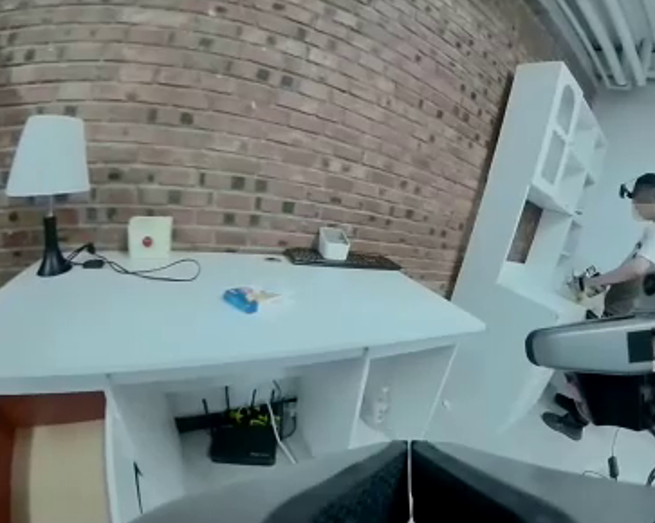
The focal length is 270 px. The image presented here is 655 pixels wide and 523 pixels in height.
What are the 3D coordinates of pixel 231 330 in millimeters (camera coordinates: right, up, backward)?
(-173, -118, -483)

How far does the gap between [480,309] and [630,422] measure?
1273mm

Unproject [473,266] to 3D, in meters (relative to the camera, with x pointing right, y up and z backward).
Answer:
(0.762, -0.006, -1.303)

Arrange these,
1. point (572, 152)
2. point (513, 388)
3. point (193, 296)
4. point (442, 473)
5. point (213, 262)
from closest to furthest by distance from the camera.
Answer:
1. point (442, 473)
2. point (193, 296)
3. point (213, 262)
4. point (513, 388)
5. point (572, 152)

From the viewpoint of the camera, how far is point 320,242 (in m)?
1.067

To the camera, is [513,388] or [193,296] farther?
[513,388]

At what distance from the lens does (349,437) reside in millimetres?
674

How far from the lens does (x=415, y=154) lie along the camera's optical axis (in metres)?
1.146

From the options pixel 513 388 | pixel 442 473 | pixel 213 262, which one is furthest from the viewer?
pixel 513 388

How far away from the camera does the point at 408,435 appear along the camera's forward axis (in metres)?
0.891

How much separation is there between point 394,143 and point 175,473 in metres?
1.461

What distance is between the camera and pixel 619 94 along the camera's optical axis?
1282mm

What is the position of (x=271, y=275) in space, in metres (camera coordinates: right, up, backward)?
(-0.161, -0.037, -0.808)

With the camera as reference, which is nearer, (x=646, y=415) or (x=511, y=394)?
(x=646, y=415)

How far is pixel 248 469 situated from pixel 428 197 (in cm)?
140.4

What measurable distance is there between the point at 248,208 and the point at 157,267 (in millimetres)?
356

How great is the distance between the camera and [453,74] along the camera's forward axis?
1.080 m

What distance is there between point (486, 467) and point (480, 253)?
55.69 inches

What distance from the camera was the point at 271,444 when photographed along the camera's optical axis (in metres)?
0.962

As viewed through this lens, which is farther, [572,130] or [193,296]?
[572,130]

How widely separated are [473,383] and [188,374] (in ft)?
4.479

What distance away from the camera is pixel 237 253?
97.9 centimetres

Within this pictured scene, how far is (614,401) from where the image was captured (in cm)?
10.8
